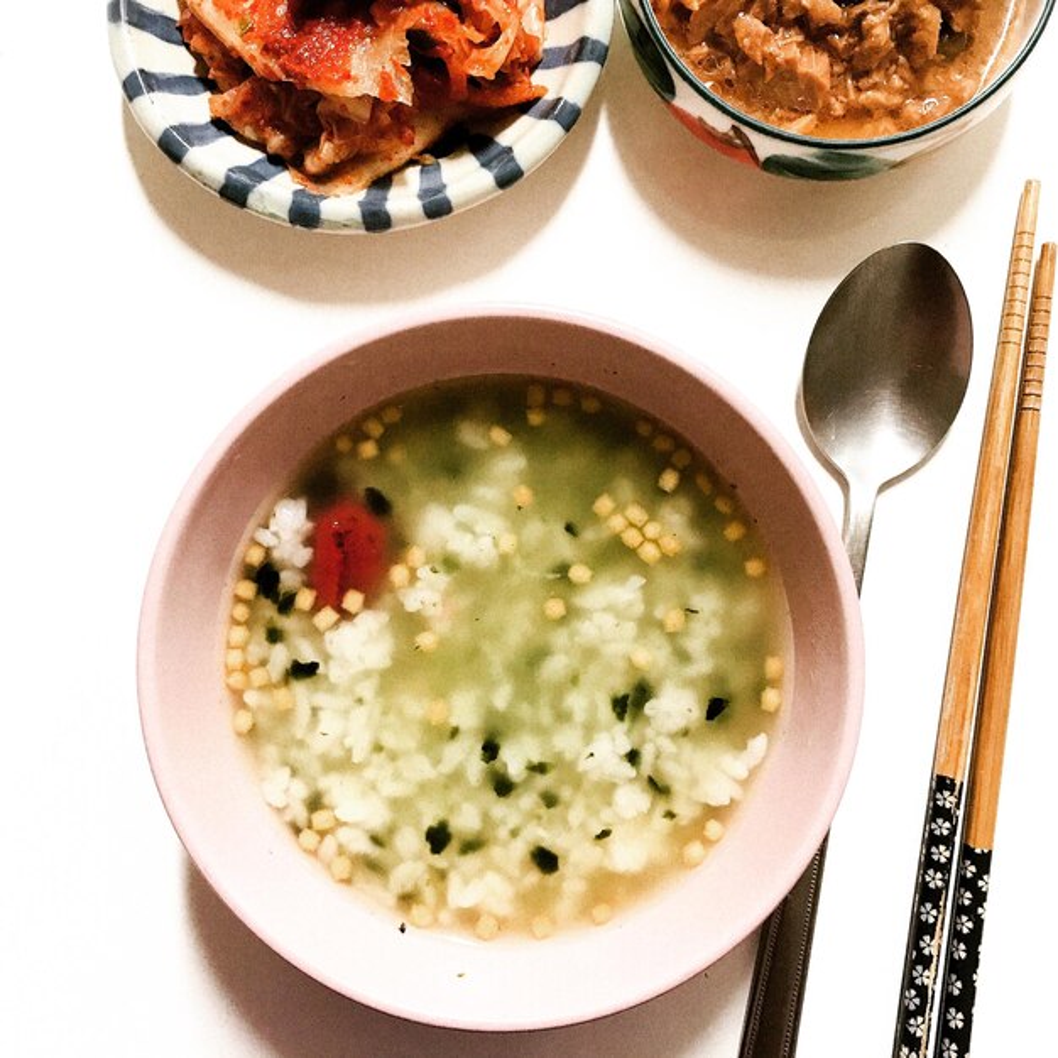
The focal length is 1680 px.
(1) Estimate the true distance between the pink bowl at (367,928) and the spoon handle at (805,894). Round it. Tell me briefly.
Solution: My estimate is 10 cm.
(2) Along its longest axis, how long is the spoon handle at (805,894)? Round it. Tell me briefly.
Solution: Maybe 13 cm.
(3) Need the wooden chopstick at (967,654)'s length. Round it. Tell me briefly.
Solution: That's around 20 cm.
